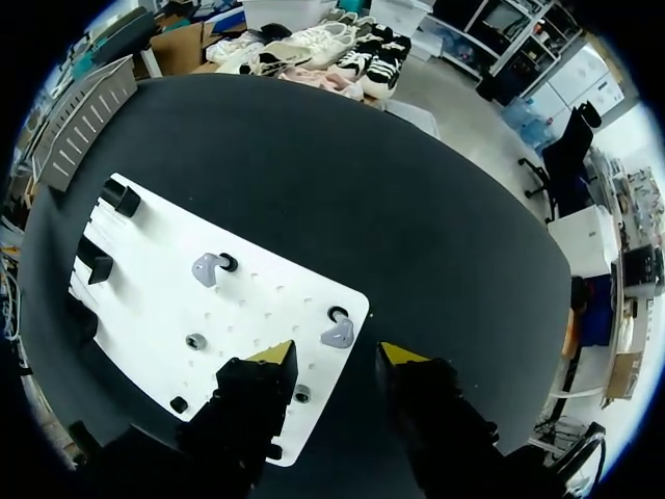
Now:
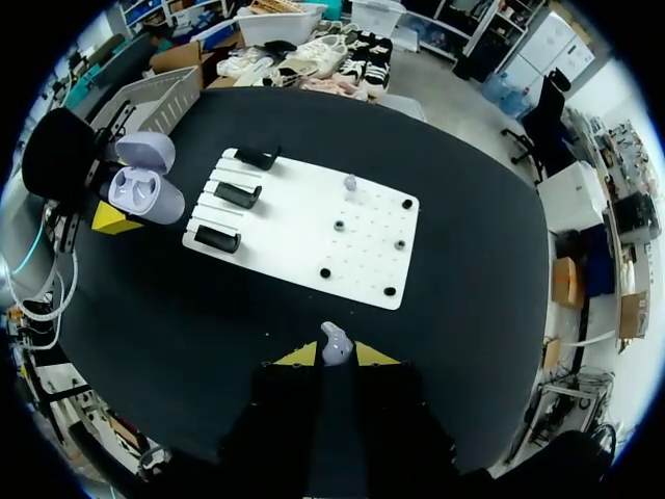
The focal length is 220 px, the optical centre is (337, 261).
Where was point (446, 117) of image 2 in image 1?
[461, 137]
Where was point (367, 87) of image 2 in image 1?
[365, 84]
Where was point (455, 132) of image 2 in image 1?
[467, 153]
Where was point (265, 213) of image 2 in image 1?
[122, 291]
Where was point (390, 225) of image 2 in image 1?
hidden
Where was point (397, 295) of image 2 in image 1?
[289, 454]
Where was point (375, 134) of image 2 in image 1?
[321, 149]
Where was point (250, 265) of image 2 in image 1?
[113, 359]
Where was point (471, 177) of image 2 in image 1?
[488, 244]
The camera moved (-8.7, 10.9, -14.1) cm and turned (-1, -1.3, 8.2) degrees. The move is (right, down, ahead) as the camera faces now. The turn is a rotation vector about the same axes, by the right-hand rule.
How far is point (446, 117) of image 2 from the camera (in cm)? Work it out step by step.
Same point in image 1: (461, 137)
Lens distortion: too large to triangulate
Depth by eye ~ 137.6 cm
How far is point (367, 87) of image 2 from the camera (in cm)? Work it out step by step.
Same point in image 1: (365, 84)
Lens distortion: too large to triangulate
Depth by eye ~ 59.6 cm
